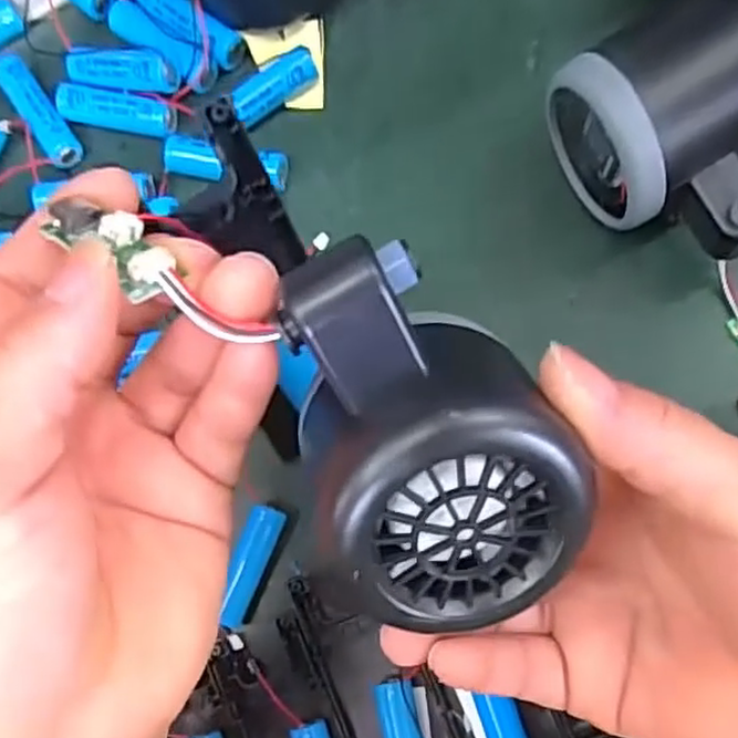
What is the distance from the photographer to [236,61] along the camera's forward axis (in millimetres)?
344

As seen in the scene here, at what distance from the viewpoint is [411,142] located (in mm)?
331

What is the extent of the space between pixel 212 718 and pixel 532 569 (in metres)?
0.179

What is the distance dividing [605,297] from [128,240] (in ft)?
0.645

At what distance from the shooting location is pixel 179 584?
165 mm

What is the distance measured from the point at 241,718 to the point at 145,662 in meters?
0.148

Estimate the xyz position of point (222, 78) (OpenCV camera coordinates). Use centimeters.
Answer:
(-6.1, -11.6, 34.5)

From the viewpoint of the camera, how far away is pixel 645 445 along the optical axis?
0.502 ft

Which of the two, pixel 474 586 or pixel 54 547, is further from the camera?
pixel 474 586

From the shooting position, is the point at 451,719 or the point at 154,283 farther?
the point at 451,719

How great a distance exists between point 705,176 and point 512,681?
0.181 m

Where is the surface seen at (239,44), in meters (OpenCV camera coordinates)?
(-0.053, -0.127, 0.342)

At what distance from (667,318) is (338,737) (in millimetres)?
203

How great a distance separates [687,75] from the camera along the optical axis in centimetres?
26.8

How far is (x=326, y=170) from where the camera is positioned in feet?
1.099

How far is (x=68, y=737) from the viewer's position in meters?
0.141

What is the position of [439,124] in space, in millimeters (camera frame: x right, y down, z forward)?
(28, -93, 331)

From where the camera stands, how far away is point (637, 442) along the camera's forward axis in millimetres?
153

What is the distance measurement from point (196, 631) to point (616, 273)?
8.56 inches

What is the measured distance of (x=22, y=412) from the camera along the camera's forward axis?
138 mm

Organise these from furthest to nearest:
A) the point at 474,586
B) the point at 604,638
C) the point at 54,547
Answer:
the point at 604,638 > the point at 474,586 > the point at 54,547

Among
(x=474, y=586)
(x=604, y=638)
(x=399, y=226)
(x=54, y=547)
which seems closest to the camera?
(x=54, y=547)
